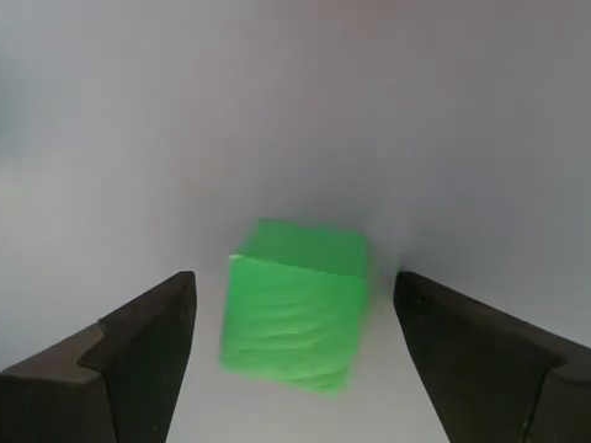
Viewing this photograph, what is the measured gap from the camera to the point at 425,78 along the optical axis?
97 mm

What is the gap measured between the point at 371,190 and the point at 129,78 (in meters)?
0.07

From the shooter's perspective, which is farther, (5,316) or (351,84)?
(5,316)

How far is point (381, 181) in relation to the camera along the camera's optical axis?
10.4 cm

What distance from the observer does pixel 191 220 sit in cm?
11.3

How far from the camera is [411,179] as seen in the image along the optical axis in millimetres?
103

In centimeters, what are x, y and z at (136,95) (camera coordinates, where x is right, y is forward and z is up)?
(-4.4, 10.6, 3.5)

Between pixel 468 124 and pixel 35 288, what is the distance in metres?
0.14

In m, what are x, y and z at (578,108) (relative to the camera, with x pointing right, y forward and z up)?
(0.063, 0.094, 0.025)

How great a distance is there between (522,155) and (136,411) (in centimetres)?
9.9

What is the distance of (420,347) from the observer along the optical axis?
0.10 m

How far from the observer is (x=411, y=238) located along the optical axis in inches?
4.19

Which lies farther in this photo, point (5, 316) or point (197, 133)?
point (5, 316)

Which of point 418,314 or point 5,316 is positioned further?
point 5,316

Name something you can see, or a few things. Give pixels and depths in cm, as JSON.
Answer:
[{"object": "small green cube", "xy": [294, 303], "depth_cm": 8.3}]

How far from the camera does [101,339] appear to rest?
0.07 m

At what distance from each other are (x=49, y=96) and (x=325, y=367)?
0.10 metres

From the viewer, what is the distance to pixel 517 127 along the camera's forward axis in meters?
0.10
